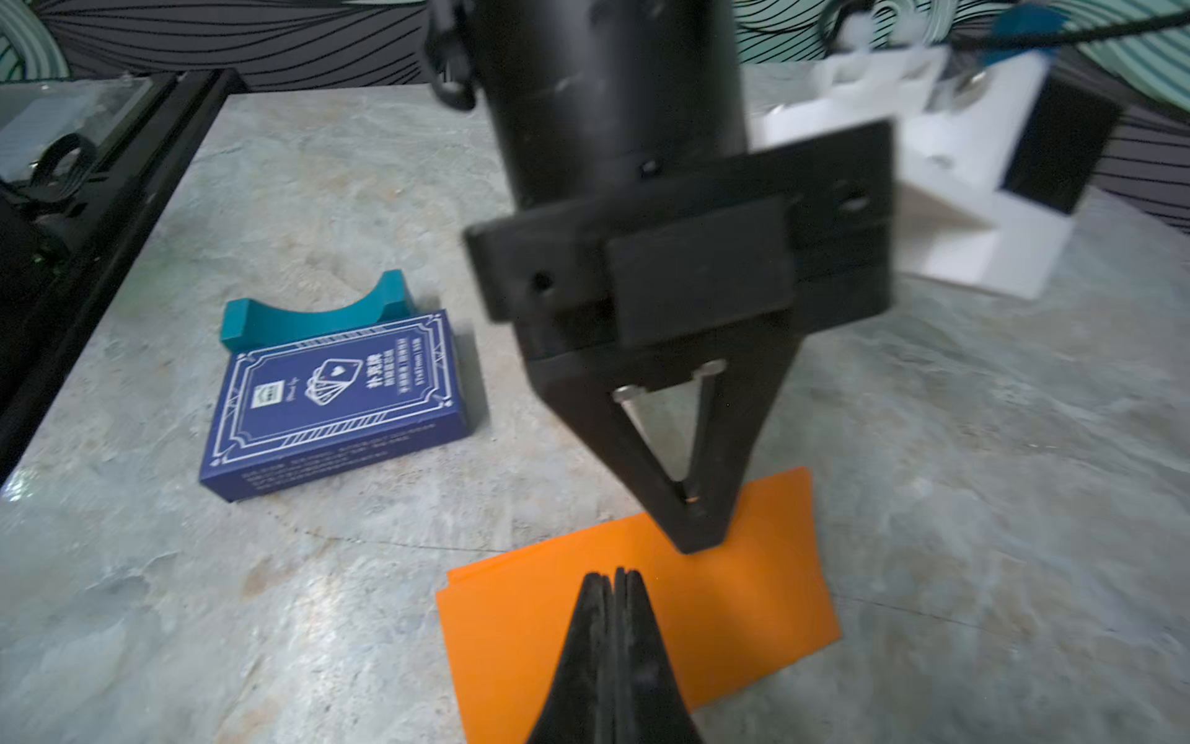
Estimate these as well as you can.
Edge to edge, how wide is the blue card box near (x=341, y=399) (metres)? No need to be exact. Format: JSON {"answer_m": 0.06}
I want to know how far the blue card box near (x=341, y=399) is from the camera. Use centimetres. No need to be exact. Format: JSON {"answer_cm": 17}
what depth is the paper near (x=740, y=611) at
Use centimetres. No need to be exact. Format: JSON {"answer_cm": 14}
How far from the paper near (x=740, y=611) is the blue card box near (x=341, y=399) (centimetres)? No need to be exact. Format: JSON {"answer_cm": 17}
